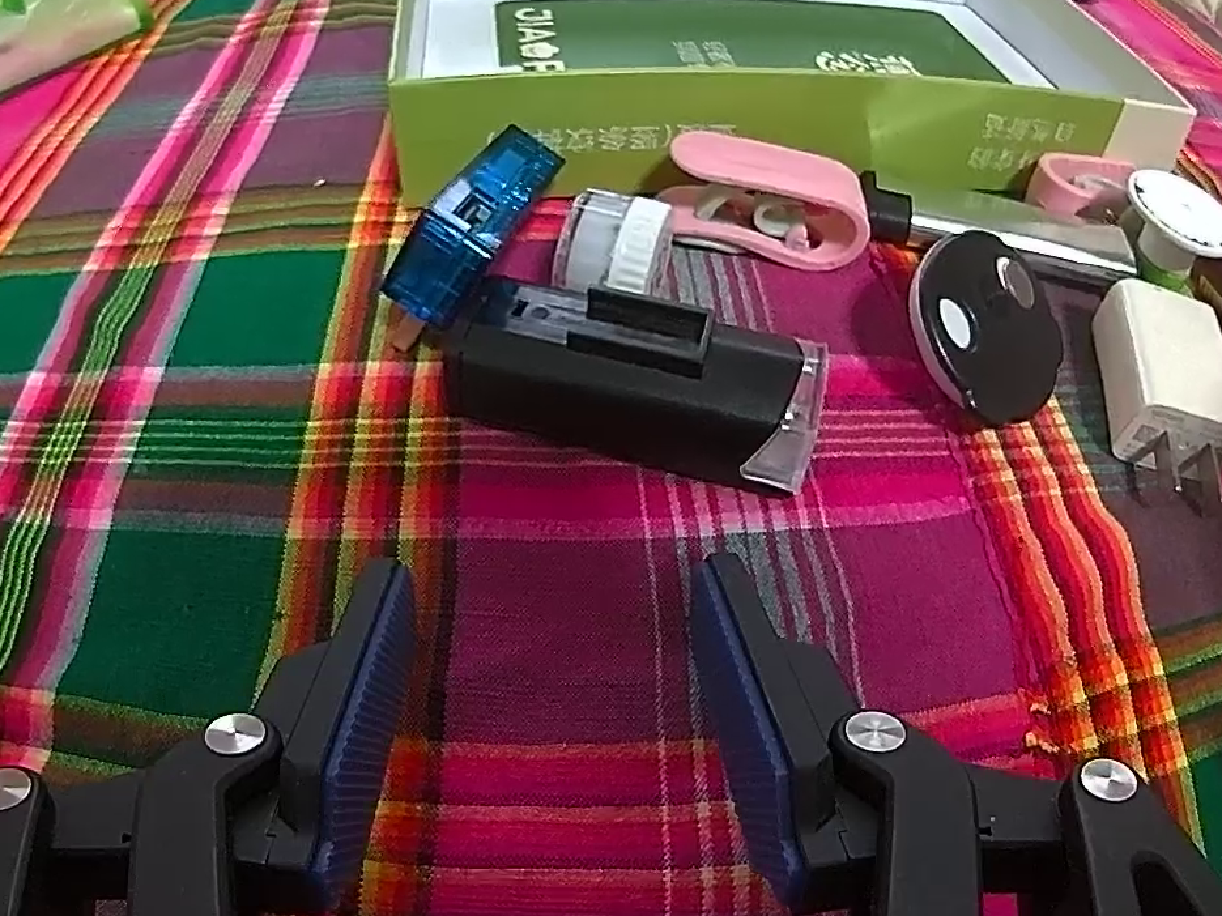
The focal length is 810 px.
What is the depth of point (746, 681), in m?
0.087
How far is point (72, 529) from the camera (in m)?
0.134
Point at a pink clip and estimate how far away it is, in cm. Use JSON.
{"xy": [769, 200], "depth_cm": 17.3}
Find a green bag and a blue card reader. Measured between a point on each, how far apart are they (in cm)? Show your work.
Green bag: at (30, 8), depth ≈ 24.2 cm
Blue card reader: at (471, 239), depth ≈ 14.1 cm
Offset in the image plane ≈ 22.2 cm
Depth offset = 24.2 - 14.1 = 10.1 cm
Distance = √(offset in the image plane² + depth offset²) = √(22.2² + 10.1²) = 24.4 cm
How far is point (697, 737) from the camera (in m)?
0.110
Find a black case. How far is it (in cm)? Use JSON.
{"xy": [631, 380], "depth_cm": 13.3}
